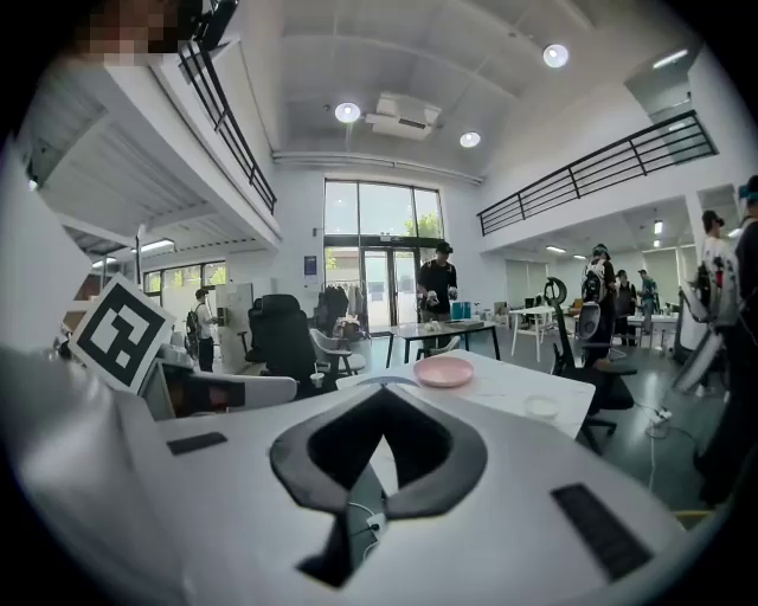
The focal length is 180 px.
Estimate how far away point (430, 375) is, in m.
0.69
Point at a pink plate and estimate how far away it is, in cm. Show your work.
Location: (445, 372)
Edges: (413, 371), (473, 371)
Apparent size = 473 − 413 = 60 px
Real size ≈ 23.8 cm
Distance = focal length × real size ÷ apparent size = 180 × 23.8 ÷ 60 = 71.4 cm
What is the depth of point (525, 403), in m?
0.35
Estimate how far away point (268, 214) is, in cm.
278.6
